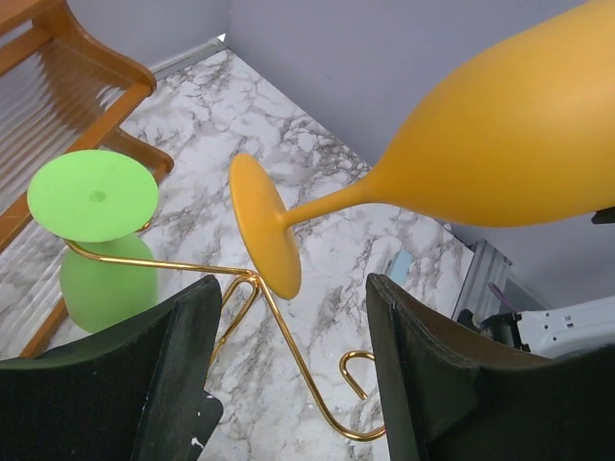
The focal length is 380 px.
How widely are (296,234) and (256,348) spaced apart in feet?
0.685

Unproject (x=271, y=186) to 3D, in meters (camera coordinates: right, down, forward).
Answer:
(-0.020, -0.025, 0.194)

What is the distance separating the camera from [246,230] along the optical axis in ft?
0.519

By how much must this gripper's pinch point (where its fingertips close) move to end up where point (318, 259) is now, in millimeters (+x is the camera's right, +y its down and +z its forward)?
(20, 23, 497)

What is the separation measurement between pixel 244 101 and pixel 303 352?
0.504 metres

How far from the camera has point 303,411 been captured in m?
0.513

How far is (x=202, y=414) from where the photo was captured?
17.57 inches

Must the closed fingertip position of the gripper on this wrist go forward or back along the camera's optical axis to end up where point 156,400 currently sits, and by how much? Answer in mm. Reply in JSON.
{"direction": "back", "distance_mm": 64}

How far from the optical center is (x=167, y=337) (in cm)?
9.2

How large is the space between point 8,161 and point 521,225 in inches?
23.37

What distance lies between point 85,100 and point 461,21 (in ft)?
1.953

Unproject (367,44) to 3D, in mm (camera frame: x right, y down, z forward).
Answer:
(108, -365, 716)

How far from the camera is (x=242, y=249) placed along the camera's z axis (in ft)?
1.955

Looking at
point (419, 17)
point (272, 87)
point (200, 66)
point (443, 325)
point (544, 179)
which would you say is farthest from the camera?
point (272, 87)

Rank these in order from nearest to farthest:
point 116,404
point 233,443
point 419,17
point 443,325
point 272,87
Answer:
point 116,404 → point 443,325 → point 233,443 → point 419,17 → point 272,87

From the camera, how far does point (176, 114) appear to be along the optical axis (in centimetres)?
67.2

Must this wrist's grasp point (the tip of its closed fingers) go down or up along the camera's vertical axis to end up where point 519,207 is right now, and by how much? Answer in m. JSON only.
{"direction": "up", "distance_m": 0.029}

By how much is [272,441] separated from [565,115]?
0.487m

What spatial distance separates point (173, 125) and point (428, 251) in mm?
543

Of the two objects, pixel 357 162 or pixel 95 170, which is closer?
pixel 95 170

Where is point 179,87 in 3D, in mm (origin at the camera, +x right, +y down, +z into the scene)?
(-248, -278, 706)

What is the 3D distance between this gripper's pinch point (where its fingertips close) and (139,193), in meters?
0.160

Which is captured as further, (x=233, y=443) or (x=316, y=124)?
(x=316, y=124)

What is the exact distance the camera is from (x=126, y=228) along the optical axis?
23.9 centimetres

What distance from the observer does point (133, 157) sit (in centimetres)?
58.5

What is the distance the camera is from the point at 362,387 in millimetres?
566

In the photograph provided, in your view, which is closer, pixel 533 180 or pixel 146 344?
pixel 146 344
